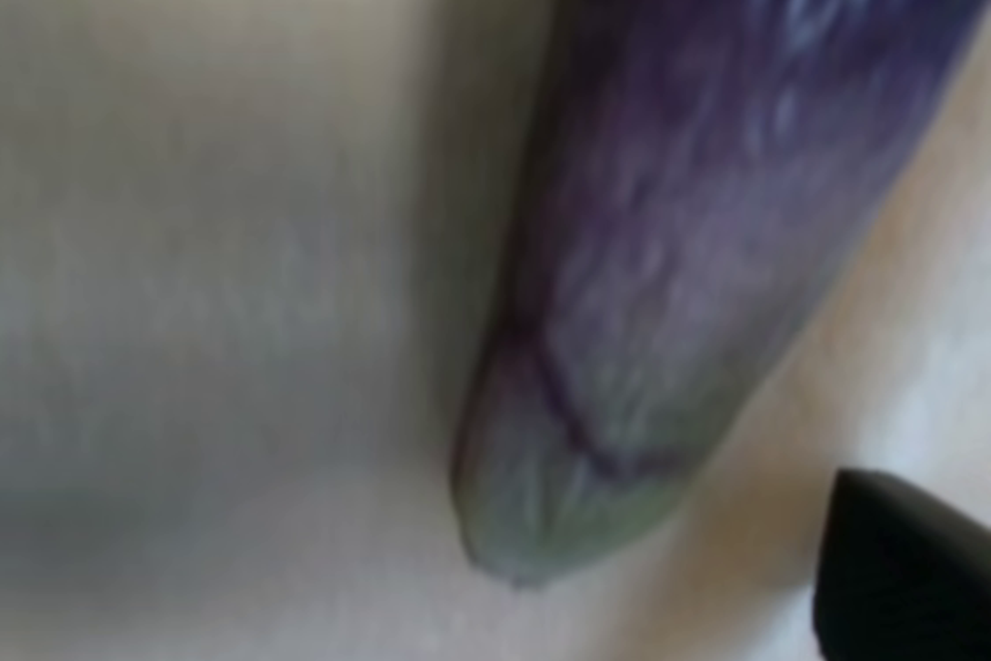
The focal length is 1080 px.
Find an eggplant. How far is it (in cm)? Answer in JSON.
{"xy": [762, 43], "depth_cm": 8.4}
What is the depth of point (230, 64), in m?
0.112
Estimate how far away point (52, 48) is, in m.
0.110
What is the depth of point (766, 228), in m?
0.092
